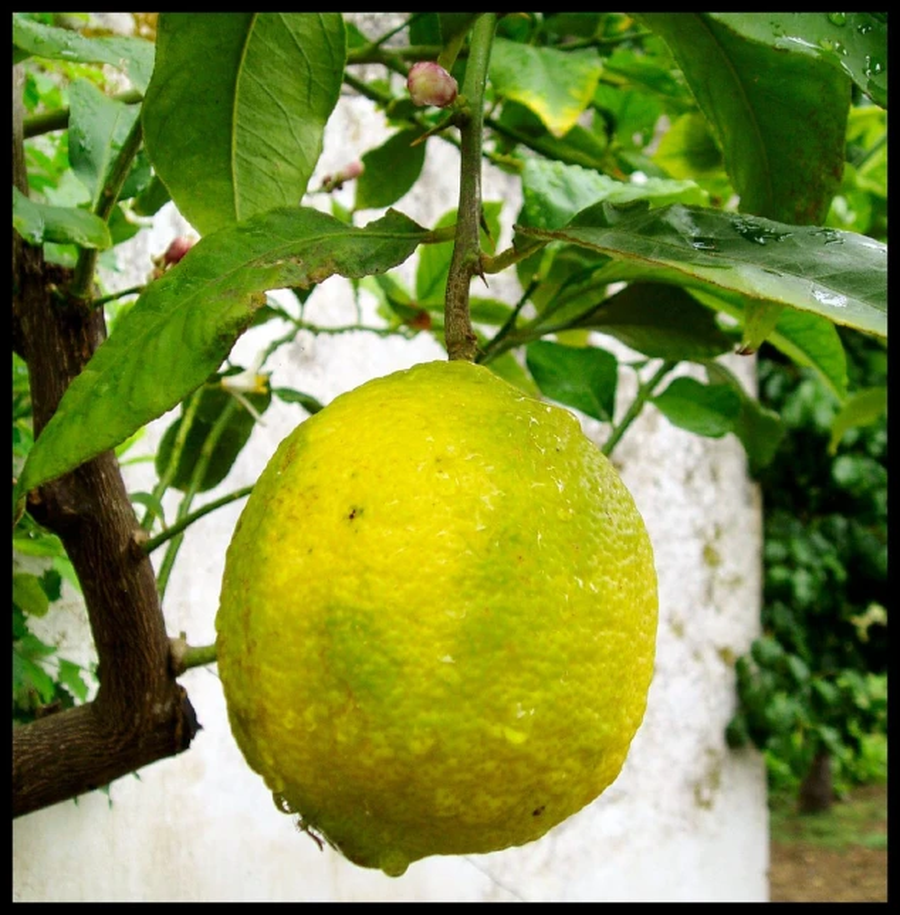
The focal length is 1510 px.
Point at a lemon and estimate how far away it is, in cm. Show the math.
Location: (437, 617)
Opposite edges: (399, 873), (463, 362)
Size in the image = sqrt((463 - 399)^2 + (873 - 362)^2) = 515 px
Real size ≈ 9.1 cm
Distance = focal length * real size / size in the image = 1510 * 9.1 / 515 = 26.7 cm
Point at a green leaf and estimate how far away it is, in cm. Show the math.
Location: (203, 324)
Opposite edges: (19, 483), (393, 210)
Size in the image = sqrt((393 - 19)^2 + (483 - 210)^2) = 463 px
Real size ≈ 8.4 cm
Distance = focal length * real size / size in the image = 1510 * 8.4 / 463 = 27.4 cm
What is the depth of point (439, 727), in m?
0.259
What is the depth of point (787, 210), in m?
0.323
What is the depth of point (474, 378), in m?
0.288
